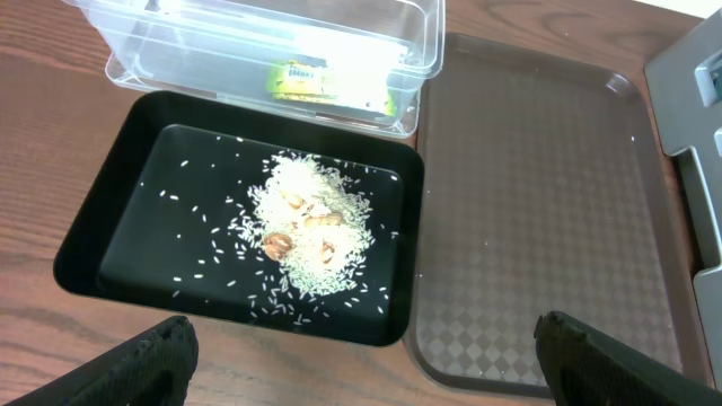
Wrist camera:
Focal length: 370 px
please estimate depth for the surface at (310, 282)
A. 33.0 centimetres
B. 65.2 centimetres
A. 33.0 centimetres
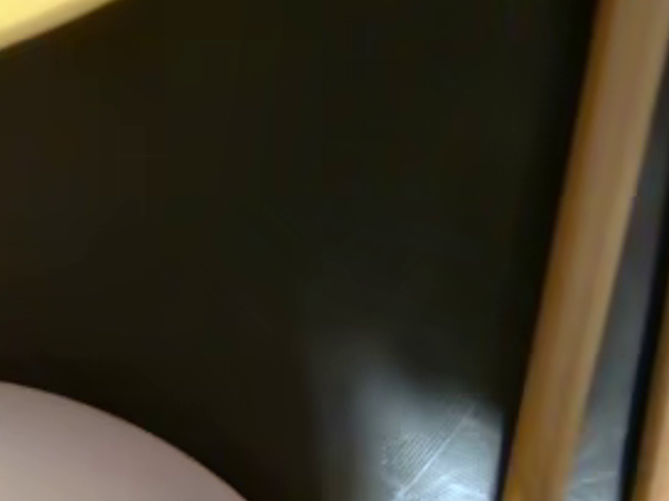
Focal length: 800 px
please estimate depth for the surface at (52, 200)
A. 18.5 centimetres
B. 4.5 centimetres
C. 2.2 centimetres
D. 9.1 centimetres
D. 9.1 centimetres
